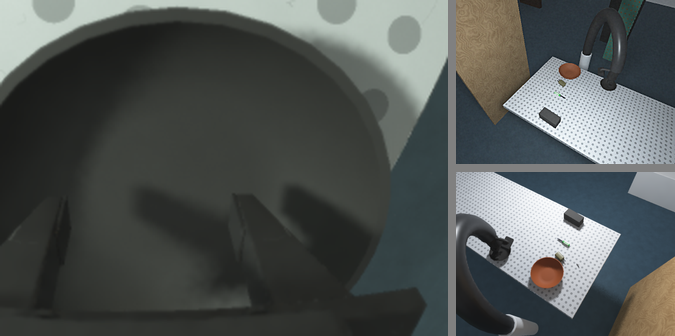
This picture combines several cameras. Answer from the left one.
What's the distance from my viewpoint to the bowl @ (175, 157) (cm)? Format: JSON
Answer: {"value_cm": 13.2}
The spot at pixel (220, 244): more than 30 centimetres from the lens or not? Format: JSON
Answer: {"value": false}
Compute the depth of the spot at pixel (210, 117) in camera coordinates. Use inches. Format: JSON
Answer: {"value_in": 5.0}
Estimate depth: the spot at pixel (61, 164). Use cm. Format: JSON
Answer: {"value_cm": 12.7}
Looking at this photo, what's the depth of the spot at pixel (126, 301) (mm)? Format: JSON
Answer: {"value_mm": 147}
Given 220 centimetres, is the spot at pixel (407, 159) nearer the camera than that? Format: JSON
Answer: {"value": true}
